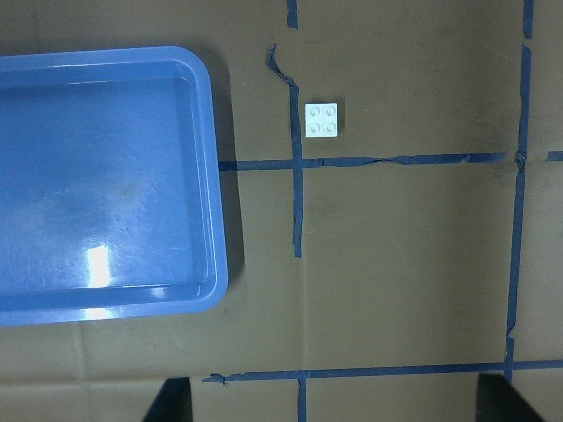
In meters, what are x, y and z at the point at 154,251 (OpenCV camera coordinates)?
(-0.137, 0.044, 0.506)

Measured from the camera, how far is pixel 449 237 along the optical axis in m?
0.500

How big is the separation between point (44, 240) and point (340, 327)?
1.095ft

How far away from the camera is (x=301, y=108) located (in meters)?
0.479

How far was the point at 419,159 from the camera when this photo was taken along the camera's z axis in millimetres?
486

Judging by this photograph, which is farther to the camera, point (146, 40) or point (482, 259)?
point (482, 259)

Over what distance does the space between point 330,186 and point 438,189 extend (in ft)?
0.382

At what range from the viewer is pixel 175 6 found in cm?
46.5

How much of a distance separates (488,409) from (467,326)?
418 mm

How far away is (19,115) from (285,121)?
10.66 inches

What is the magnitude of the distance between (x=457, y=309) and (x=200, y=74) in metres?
0.371

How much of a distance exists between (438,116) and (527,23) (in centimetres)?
12.6

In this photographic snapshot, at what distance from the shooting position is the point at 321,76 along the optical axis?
473 mm

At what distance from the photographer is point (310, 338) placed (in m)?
0.521

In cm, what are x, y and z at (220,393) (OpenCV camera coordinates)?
(-7.0, 20.9, 53.5)

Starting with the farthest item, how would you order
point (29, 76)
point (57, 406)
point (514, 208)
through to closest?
point (57, 406) > point (514, 208) > point (29, 76)

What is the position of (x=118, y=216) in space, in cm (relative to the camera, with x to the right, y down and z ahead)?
(-17.3, 0.6, 50.0)

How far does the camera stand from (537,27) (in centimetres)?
46.1

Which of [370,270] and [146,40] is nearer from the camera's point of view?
[146,40]

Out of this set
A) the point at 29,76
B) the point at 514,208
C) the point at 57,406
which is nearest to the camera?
the point at 29,76

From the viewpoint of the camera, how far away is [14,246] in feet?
1.667

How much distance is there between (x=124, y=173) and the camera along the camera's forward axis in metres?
0.493
